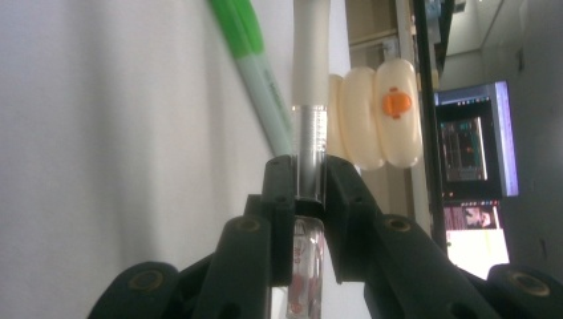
I want to know how far the pen at [308, 133] is from the camera. Give it in inches. Spell it out.
=> three inches
Please report the distance between the lens and the spot at pixel [515, 65]. Give it in inches. Spell it out.
=> one hundred forty-two inches
How far is the spot at pixel [481, 192] from me, looking through this camera? Give it in inches. Spell it out.
=> sixty-two inches
Which lies at the greater depth: the spot at pixel [493, 72] or the spot at pixel [324, 201]?
=> the spot at pixel [493, 72]
Looking at this photo, is the spot at pixel [259, 148] or the spot at pixel [337, 196] farther from where the picture was taken?
=> the spot at pixel [259, 148]
How far is the spot at pixel [302, 230] from where the picture was taken? Give it in inches. Spell it out.
=> three inches
Please estimate how far the spot at pixel [259, 148] lies from the pen at [308, 133]. Give it in inches. Spell it out.
=> five inches
Find the real distance, not the image one, between the spot at pixel [493, 72] and the spot at pixel [337, 196]. Give it in inches. Spell it out.
=> one hundred eighty-nine inches
